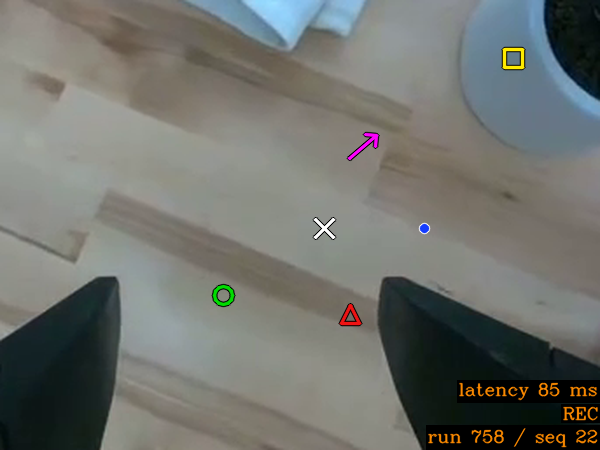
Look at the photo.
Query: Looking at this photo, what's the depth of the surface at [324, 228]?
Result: 30.4cm
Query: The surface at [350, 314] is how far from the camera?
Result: 30.4cm
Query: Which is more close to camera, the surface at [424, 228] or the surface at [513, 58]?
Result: The surface at [513, 58]
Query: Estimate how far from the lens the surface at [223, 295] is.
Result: 29.6cm
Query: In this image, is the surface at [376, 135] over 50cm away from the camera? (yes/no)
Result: No
